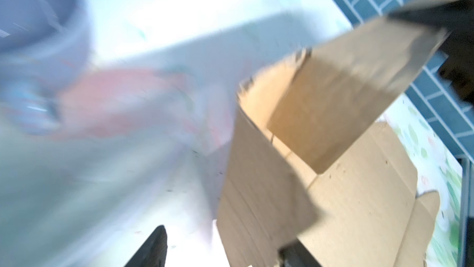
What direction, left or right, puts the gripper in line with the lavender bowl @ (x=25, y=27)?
left

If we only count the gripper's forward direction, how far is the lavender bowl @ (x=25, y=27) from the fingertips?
137 mm

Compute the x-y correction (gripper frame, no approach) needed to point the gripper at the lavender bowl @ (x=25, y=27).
187 mm to the left, 95 mm up

